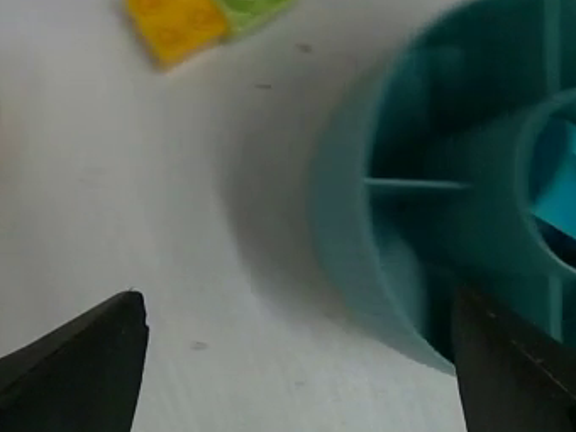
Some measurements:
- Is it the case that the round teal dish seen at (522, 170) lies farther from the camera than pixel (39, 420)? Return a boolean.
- True
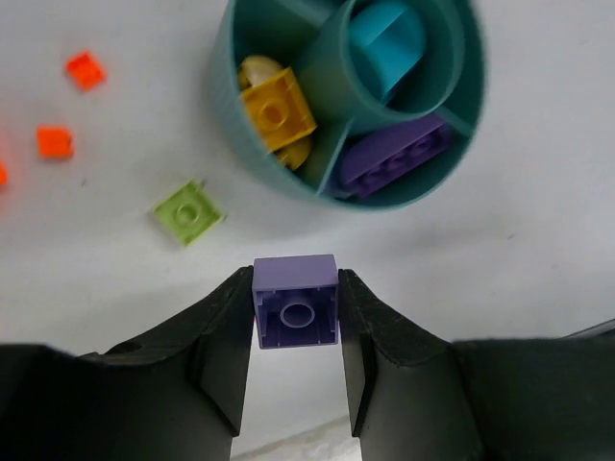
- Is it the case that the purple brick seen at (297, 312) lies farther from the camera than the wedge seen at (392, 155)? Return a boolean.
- False
